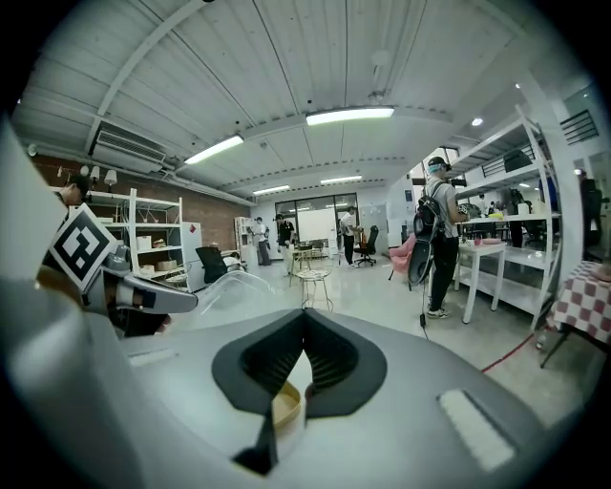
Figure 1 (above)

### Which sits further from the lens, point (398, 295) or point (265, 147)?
point (265, 147)

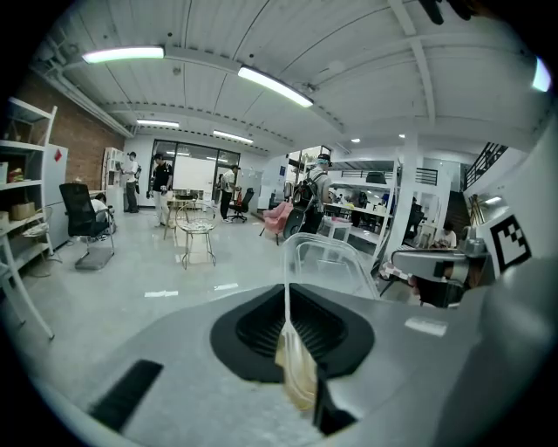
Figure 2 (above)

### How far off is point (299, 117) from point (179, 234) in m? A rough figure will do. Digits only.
3.6

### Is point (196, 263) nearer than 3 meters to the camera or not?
yes

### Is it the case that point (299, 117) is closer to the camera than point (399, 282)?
no

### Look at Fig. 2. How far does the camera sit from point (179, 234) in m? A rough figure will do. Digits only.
2.2

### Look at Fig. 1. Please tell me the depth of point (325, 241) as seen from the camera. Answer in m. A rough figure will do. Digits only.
4.9

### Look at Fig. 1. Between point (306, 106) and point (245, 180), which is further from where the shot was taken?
point (245, 180)

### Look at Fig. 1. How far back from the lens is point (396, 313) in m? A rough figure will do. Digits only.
1.4

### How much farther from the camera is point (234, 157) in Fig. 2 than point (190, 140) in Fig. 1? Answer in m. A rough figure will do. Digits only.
2.7

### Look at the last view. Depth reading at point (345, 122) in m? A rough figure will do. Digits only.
2.4

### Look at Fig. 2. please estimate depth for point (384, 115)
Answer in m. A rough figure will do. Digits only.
1.8

